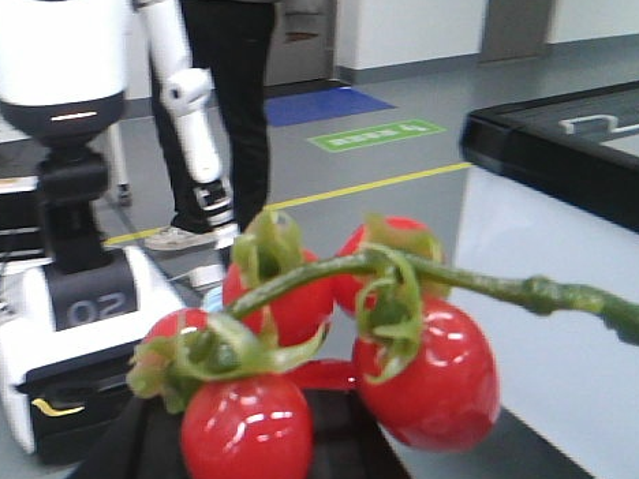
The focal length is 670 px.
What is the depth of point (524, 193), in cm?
113.1
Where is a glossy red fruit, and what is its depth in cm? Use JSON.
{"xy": [441, 405], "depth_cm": 10.0}
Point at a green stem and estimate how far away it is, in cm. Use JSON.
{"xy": [638, 324], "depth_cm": 11.8}
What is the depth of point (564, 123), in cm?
124.0
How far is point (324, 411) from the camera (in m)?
0.105
